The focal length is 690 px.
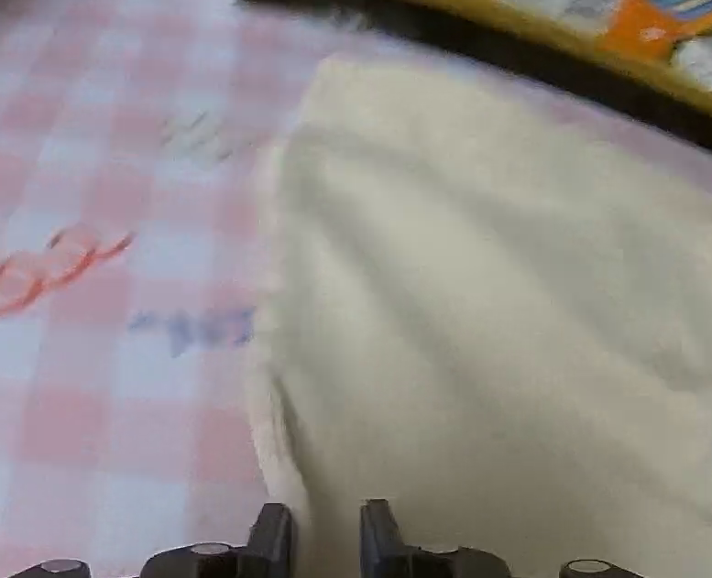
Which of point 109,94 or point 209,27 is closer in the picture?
point 109,94

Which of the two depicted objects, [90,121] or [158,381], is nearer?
[158,381]

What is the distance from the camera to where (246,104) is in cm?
32.2

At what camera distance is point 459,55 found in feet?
1.51

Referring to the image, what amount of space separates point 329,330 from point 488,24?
12.63 inches

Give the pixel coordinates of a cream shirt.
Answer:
(514, 317)

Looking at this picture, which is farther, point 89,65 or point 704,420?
point 89,65

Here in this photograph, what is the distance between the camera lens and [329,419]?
0.657 ft

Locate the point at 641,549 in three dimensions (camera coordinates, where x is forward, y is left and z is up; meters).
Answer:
(0.203, -0.096, -0.085)

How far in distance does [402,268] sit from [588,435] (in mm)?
93

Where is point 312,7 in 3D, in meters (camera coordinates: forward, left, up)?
(0.429, 0.027, 0.188)

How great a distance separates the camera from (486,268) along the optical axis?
0.890 feet

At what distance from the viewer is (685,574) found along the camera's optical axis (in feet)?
0.66

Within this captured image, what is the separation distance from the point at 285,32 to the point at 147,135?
0.14m

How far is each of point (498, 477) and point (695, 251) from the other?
0.21 metres

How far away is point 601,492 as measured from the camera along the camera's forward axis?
0.702ft

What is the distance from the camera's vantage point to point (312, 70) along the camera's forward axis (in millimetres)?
364

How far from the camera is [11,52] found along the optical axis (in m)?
0.31
